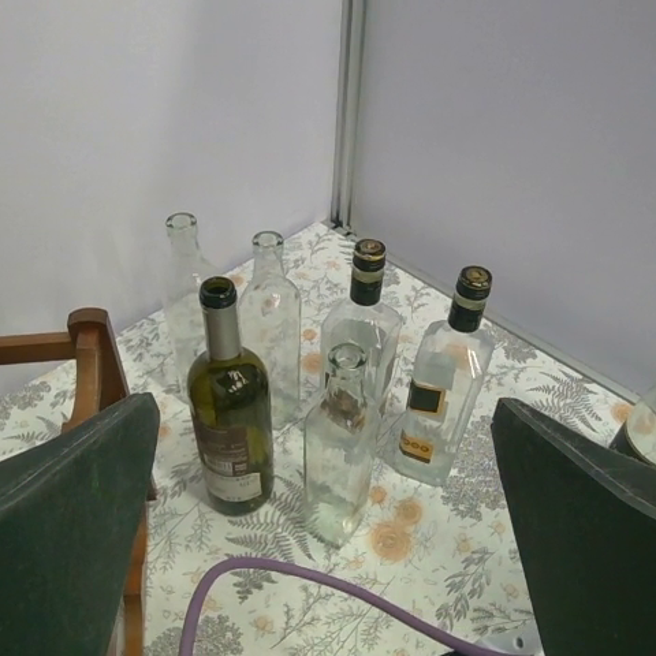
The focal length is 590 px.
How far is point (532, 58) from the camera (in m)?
0.71
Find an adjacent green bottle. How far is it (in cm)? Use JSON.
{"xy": [226, 372], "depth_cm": 49.9}
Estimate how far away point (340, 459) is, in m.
0.51
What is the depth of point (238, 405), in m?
0.51
